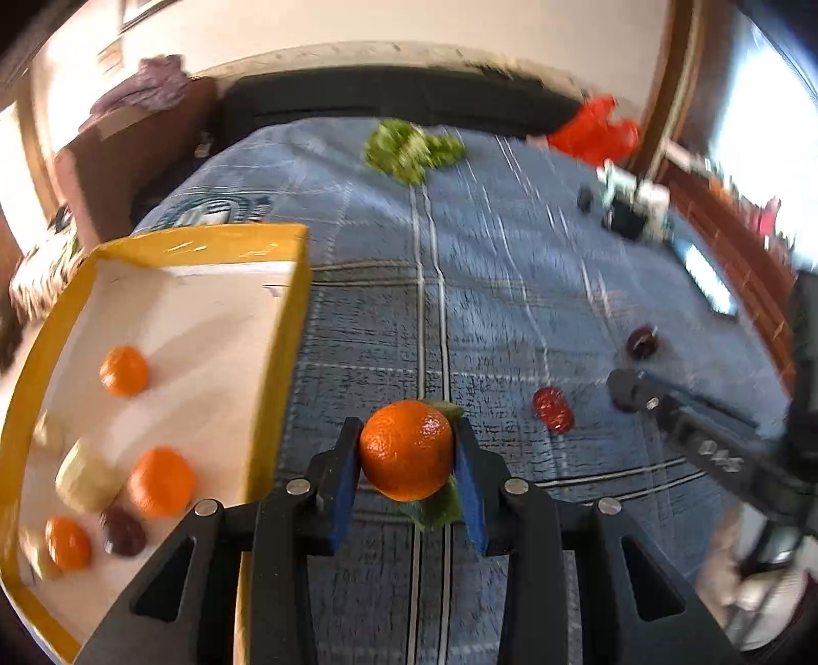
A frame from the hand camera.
Of the two, the orange at pixel <407, 442> and the red fruit at pixel <549, 402>, which is closest to the camera?
the orange
What gripper opening do I need for the orange at pixel <407, 442>?
3.3cm
